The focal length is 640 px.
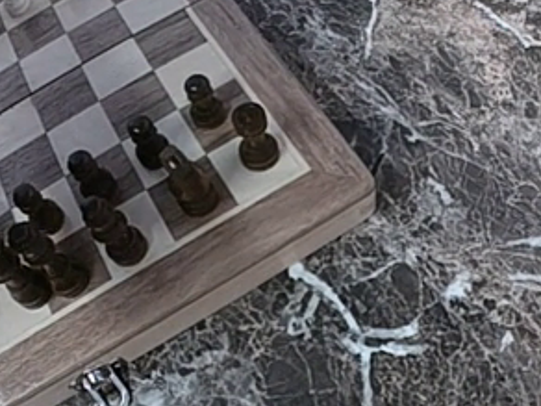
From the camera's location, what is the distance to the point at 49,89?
0.311m

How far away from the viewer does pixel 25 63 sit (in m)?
0.323

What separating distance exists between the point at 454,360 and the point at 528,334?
0.034 meters

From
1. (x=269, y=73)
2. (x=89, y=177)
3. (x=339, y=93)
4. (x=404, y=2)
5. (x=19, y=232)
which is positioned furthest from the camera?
(x=404, y=2)

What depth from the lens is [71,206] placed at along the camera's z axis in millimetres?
277

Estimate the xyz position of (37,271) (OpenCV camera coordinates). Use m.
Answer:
(-0.097, 0.028, 0.251)

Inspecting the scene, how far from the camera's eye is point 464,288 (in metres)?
0.260

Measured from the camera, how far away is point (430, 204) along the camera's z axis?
0.920 feet

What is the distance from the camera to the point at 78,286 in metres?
0.255

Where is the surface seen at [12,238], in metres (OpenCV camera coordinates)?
(-0.095, 0.013, 0.221)

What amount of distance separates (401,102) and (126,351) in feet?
0.573

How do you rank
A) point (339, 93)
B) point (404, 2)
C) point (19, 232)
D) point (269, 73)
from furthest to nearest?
1. point (404, 2)
2. point (339, 93)
3. point (269, 73)
4. point (19, 232)

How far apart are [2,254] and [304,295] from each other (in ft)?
0.414

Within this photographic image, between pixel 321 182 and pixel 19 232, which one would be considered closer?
pixel 19 232

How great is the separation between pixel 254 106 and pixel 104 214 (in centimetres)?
7.2

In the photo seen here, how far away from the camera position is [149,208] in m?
0.270

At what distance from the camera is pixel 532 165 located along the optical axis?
282mm

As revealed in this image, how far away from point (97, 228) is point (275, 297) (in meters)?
0.081

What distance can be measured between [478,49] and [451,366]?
16.8 cm

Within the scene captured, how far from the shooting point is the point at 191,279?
253mm

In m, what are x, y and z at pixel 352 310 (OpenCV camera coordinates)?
(0.035, 0.045, 0.263)

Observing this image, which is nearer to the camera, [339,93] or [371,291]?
[371,291]

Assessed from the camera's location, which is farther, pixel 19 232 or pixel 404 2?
pixel 404 2
